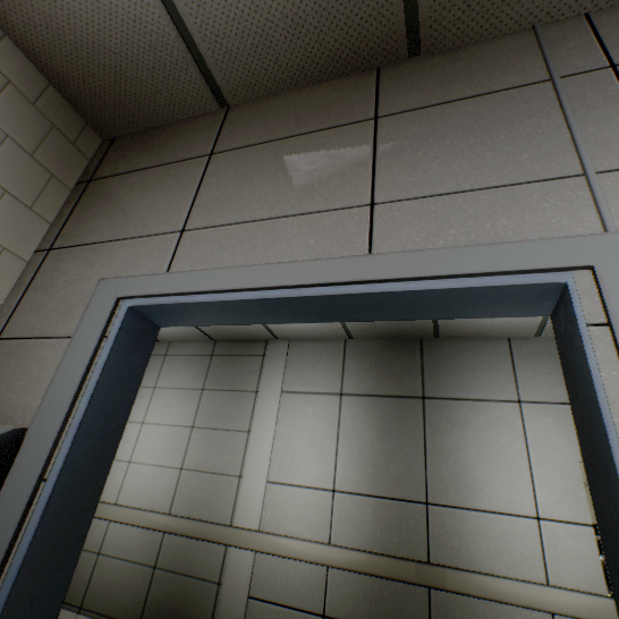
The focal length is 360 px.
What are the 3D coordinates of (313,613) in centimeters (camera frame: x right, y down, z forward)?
(4, 276, 345)

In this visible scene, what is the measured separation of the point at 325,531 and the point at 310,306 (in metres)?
3.32

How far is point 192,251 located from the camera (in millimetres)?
1460

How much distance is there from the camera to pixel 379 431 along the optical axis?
4.00m

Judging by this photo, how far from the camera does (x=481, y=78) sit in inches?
55.2

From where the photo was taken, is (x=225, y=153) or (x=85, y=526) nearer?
(x=85, y=526)

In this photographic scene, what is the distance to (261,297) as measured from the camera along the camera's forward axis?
1.24m

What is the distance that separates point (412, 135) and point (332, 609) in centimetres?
395

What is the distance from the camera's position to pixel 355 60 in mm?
1643

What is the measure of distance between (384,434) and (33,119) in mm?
3874

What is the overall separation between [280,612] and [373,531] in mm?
1136

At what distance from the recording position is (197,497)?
4.28 m

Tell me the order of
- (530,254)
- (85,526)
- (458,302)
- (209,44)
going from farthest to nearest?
(209,44)
(85,526)
(458,302)
(530,254)

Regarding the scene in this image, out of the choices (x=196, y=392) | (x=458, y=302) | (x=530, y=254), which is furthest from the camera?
(x=196, y=392)

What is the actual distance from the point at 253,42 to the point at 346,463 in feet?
12.3

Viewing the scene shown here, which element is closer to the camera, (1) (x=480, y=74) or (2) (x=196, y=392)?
(1) (x=480, y=74)

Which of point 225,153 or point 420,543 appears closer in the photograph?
point 225,153

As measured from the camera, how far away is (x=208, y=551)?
13.1ft

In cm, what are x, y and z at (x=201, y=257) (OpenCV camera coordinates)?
(-43, -21, 142)

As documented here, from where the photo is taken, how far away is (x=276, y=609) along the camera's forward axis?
356 cm

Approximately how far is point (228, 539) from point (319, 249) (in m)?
3.84

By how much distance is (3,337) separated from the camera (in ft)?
5.19

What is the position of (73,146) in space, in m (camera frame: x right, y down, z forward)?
(-1.37, -0.95, 2.05)
